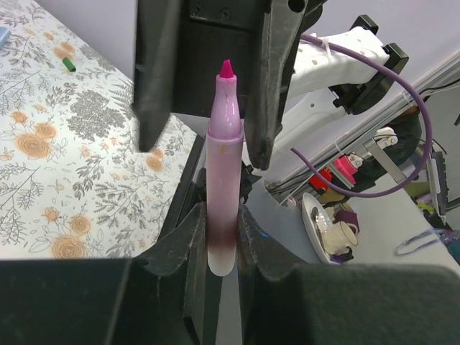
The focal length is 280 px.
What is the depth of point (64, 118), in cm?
48.7
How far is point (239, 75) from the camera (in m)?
0.162
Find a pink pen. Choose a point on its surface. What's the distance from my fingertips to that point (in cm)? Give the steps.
Where the fingertips would meet: pixel (221, 209), depth: about 14.9 cm
Pink pen: pixel (224, 138), depth: about 10.3 cm
Forward = object depth - fingertip depth = 10.3 - 14.9 = -4.6 cm
Right of the fingertips: about 0.1 cm
Down from the fingertips: about -3.1 cm
Straight-line distance = sqrt(forward^2 + right^2 + down^2) = sqrt((-4.6)^2 + 0.1^2 + (-3.1)^2) = 5.5 cm
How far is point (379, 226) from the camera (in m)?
2.557
